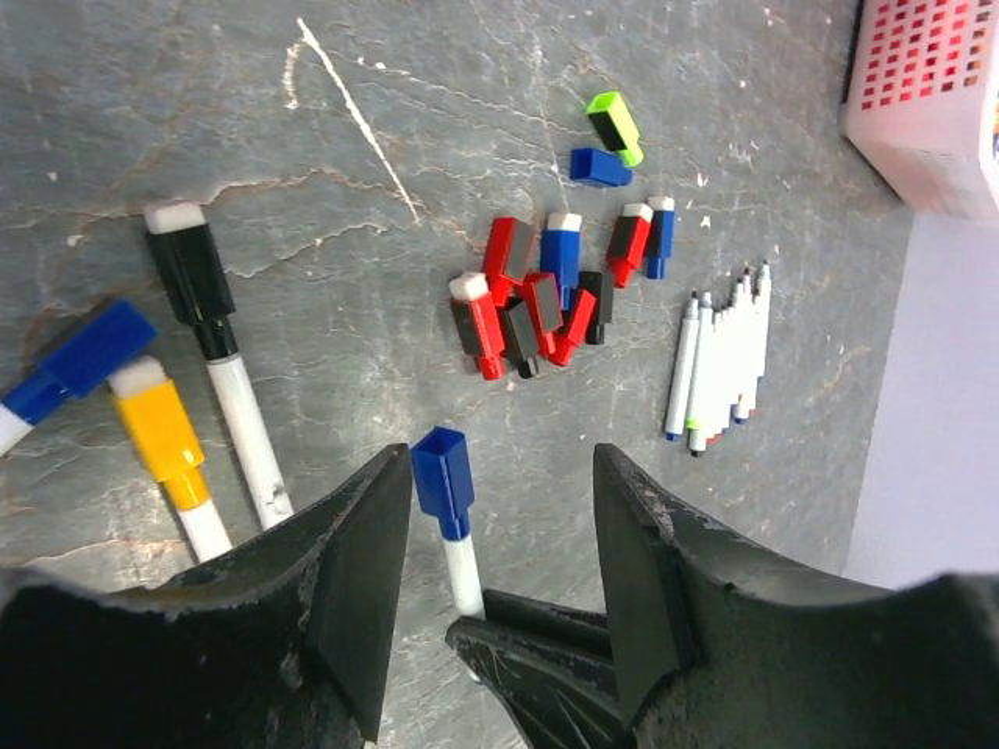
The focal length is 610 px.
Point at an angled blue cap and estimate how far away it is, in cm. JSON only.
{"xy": [442, 472], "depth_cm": 16.6}
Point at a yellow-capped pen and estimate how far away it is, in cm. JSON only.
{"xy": [147, 398], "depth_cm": 14.8}
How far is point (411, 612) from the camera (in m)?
0.236
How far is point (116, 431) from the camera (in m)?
0.155
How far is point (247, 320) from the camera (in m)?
0.175
